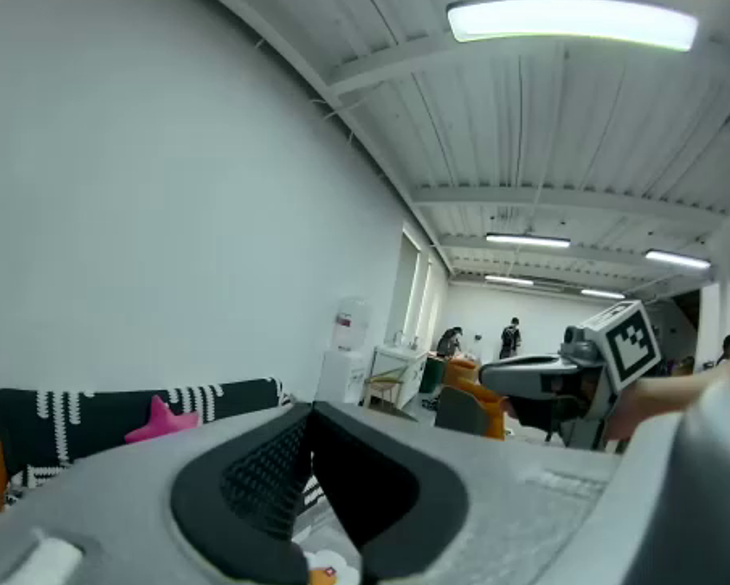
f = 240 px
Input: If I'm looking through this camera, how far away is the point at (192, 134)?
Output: Looks like 87.0 centimeters.
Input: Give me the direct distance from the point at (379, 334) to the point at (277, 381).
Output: They're about 176.6 centimeters apart.
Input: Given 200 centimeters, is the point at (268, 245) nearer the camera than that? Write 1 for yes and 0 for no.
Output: 1
